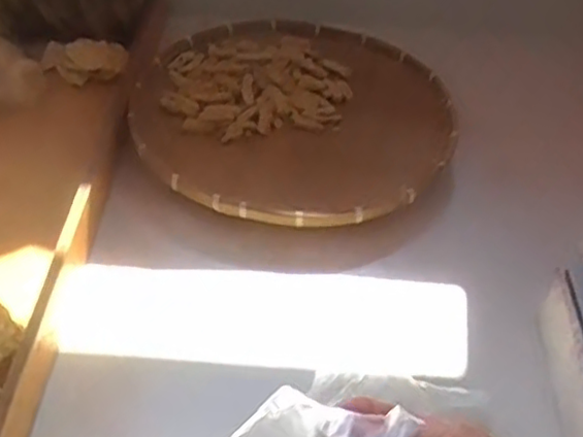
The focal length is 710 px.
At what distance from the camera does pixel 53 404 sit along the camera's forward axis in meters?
0.759

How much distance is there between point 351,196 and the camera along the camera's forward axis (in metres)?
0.987

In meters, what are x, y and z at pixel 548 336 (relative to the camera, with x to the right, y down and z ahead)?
(0.292, 0.135, 0.821)

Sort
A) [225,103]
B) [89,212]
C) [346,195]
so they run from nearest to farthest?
[89,212] < [346,195] < [225,103]

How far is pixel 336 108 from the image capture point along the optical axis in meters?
1.122

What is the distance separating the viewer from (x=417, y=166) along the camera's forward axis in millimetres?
988

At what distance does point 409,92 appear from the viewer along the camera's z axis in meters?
1.106

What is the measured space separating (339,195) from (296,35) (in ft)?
1.233

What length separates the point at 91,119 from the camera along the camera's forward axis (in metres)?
1.048

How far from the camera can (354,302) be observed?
86.4 cm

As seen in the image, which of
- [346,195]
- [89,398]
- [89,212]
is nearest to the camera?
[89,398]

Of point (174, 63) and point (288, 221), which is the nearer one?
point (288, 221)

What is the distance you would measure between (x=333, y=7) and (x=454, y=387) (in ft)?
3.434

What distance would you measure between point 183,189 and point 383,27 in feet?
2.558

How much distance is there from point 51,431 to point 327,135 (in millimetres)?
577

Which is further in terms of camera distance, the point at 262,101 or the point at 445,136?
the point at 262,101

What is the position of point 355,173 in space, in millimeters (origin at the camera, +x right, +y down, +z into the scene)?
(91, -64, 1019)

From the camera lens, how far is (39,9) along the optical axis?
1.226 meters

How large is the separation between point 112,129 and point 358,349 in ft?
1.603

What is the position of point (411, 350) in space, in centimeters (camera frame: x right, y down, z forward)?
(14.0, 15.6, 83.9)

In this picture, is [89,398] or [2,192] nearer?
[89,398]

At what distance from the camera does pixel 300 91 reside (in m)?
1.149

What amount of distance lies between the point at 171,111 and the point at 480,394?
2.026ft
